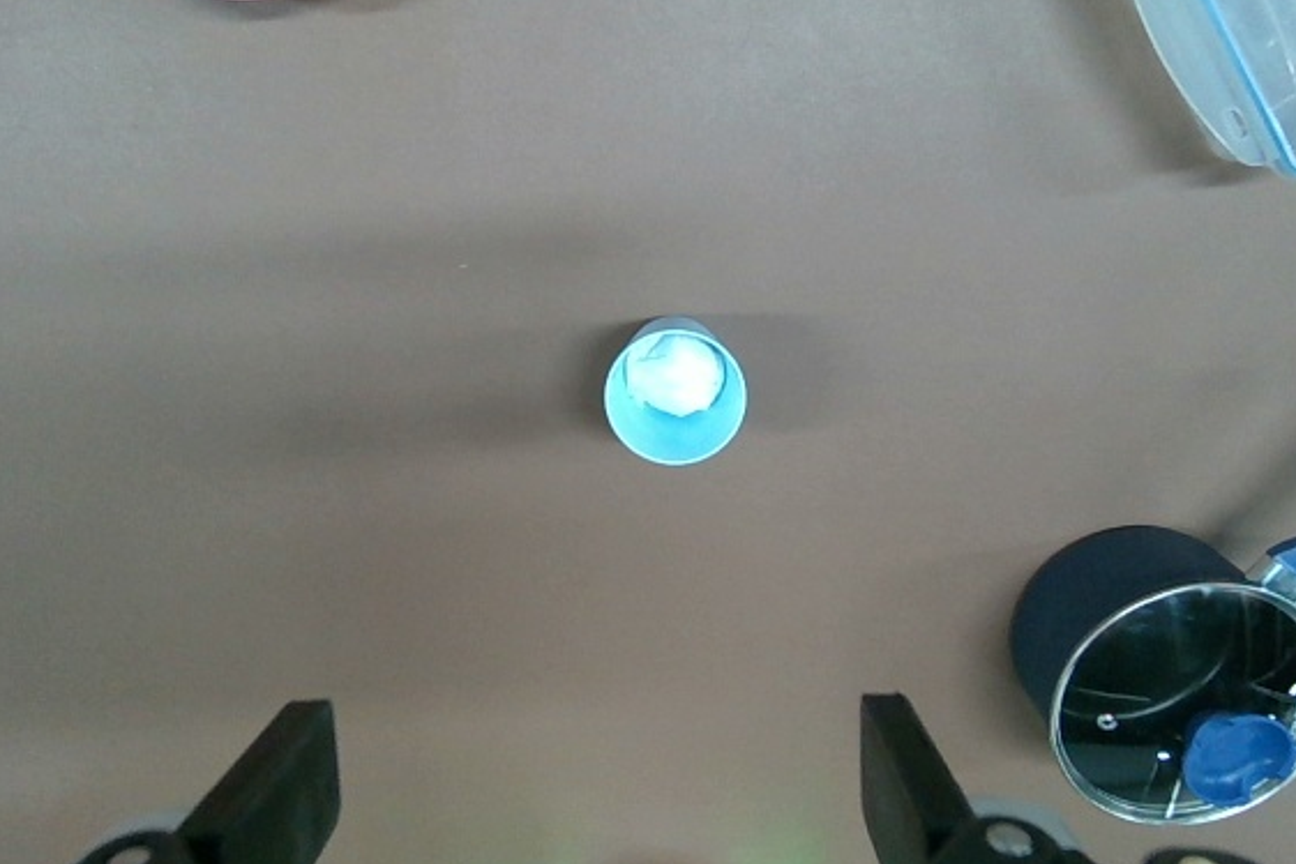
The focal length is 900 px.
I need the width of the sky-blue cup at (x=667, y=438). Answer in inches. -> roughly 3.4 in
How far is the sky-blue cup at (x=667, y=438) from where the picture was taken? Answer in inches. -> roughly 20.9 in
